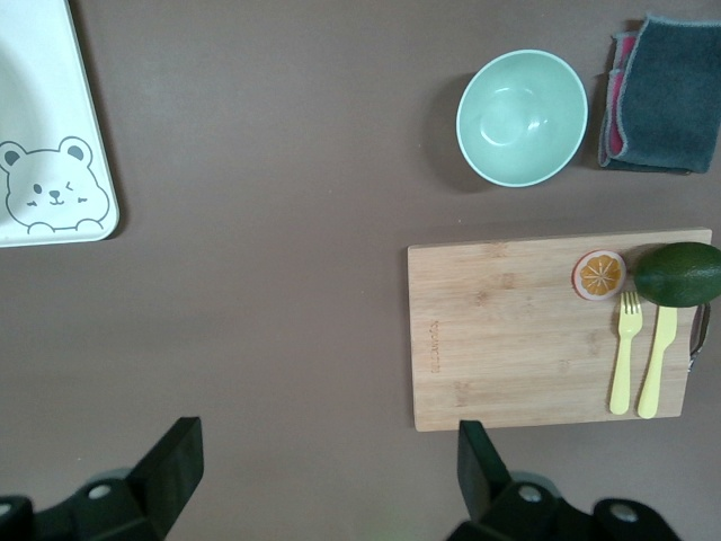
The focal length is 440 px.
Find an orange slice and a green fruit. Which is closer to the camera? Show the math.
Orange slice: at (597, 275), depth ≈ 47.9 cm
Green fruit: at (679, 273), depth ≈ 42.3 cm
Comparison: 42.3 < 47.9
Answer: green fruit
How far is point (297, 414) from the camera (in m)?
0.56
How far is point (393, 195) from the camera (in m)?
0.48
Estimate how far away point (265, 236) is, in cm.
49.2
